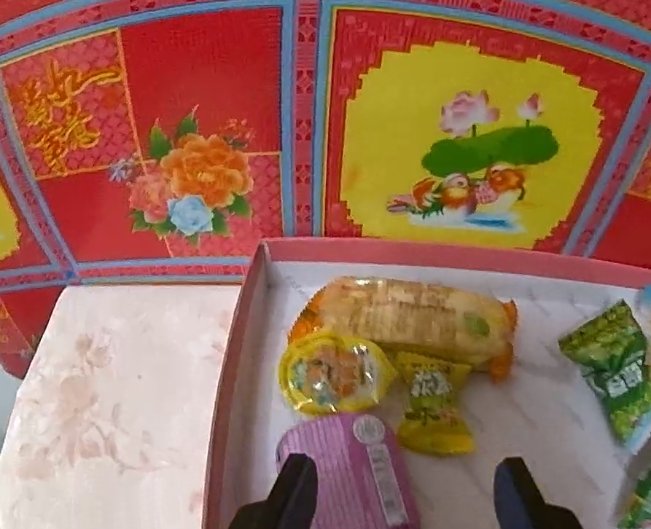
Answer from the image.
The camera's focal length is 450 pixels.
Please report the distance between the lens and pixel (388, 498). Give it in centimeters. Roughly 14.3 cm.
Figure out the depth difference between pixel (514, 267) and the closer pixel (225, 32)
Give it in centimeters. Roughly 7.4 cm.
Pixel (456, 469) closer than 10 cm to the lens? No.
How far apart are pixel (499, 453) and pixel (514, 267) in real space, point to point, in centimeters? Roughly 10.2 cm.
please estimate depth for pixel (78, 452)
Give it in centimeters. Roughly 17.1 cm.
